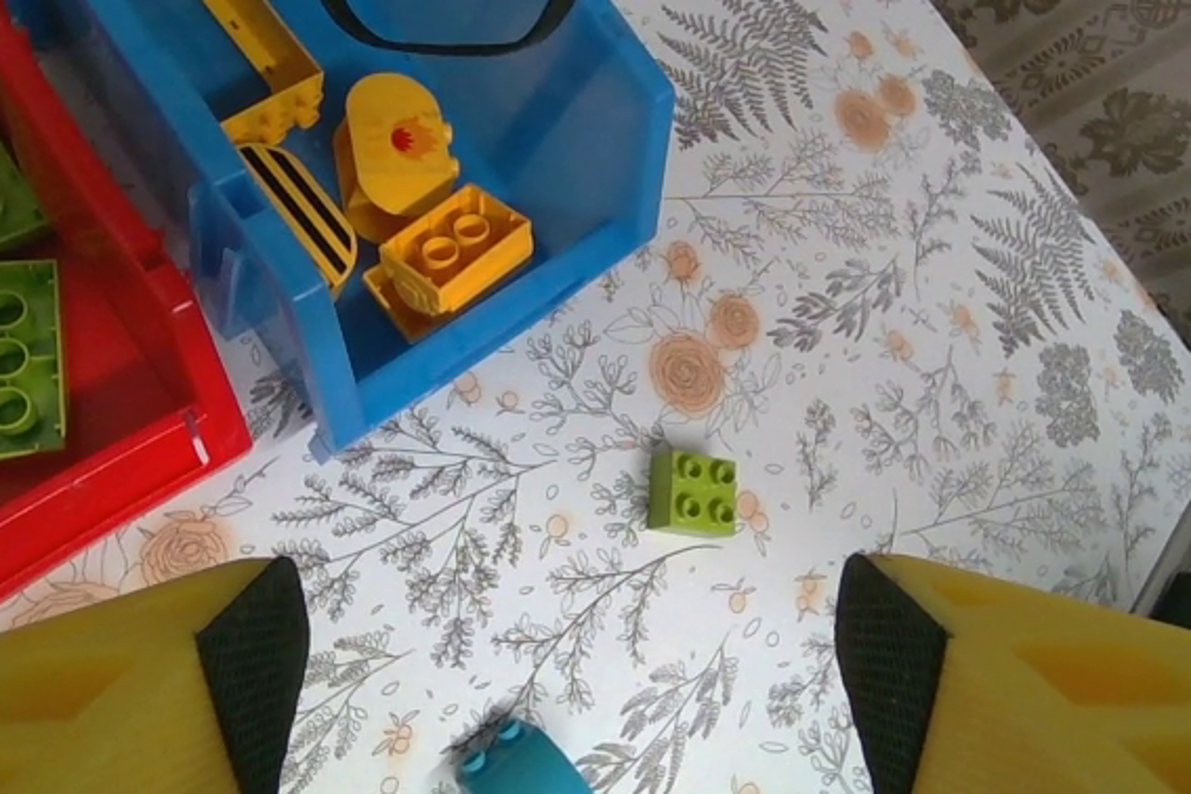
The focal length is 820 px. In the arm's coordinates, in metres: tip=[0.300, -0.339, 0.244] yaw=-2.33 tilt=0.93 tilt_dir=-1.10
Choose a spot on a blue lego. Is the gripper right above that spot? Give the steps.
Blue lego: pixel (521, 765)
Spot straight below the gripper: (310, 630)
Error right in the picture ≈ 0.072 m
Error up in the picture ≈ -0.044 m
Picture right, in the arm's axes = (cos(yaw), sin(yaw)) = (cos(-2.33), sin(-2.33)) = (-0.688, -0.725)
Picture up, in the arm's axes = (-sin(yaw), cos(yaw)) = (0.725, -0.688)
Move = error right × picture right + error up × picture up = 0.072 × (-0.688, -0.725) + (-0.044) × (0.725, -0.688) = (-0.081, -0.022) m
Goal = tip + move = (0.300, -0.339) + (-0.081, -0.022) = (0.219, -0.361) m
Distance to move = √((-0.081)² + (-0.022)²) = 0.084 m
Lined up (within 0.02 m)? 0.084 ≥ 0.02, so no
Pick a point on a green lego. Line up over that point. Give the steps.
Green lego: pixel (5, 410)
Spot straight below the gripper: (310, 630)
Error right in the picture ≈ -0.103 m
Error up in the picture ≈ 0.064 m
Picture right, in the arm's axes = (cos(yaw), sin(yaw)) = (cos(-2.33), sin(-2.33)) = (-0.688, -0.725)
Picture up, in the arm's axes = (-sin(yaw), cos(yaw)) = (0.725, -0.688)
Move = error right × picture right + error up × picture up = -0.103 × (-0.688, -0.725) + 0.064 × (0.725, -0.688) = (0.117, 0.031) m
Goal = tip + move = (0.300, -0.339) + (0.117, 0.031) = (0.417, -0.308) m
Distance to move = √(0.117² + 0.031²) = 0.121 m
Lined up already (within 0.02 m)? 0.121 ≥ 0.02, so no
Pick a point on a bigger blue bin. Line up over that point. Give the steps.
Bigger blue bin: pixel (559, 120)
Spot straight below the gripper: (310, 630)
Error right in the picture ≈ 0.067 m
Error up in the picture ≈ 0.184 m
Picture right, in the arm's axes = (cos(yaw), sin(yaw)) = (cos(-2.33), sin(-2.33)) = (-0.688, -0.725)
Picture up, in the arm's axes = (-sin(yaw), cos(yaw)) = (0.725, -0.688)
Move = error right × picture right + error up × picture up = 0.067 × (-0.688, -0.725) + 0.184 × (0.725, -0.688) = (0.087, -0.175) m
Goal = tip + move = (0.300, -0.339) + (0.087, -0.175) = (0.387, -0.514) m
Distance to move = √(0.087² + (-0.175)²) = 0.195 m
Lined up already (within 0.02 m)? 0.195 ≥ 0.02, so no
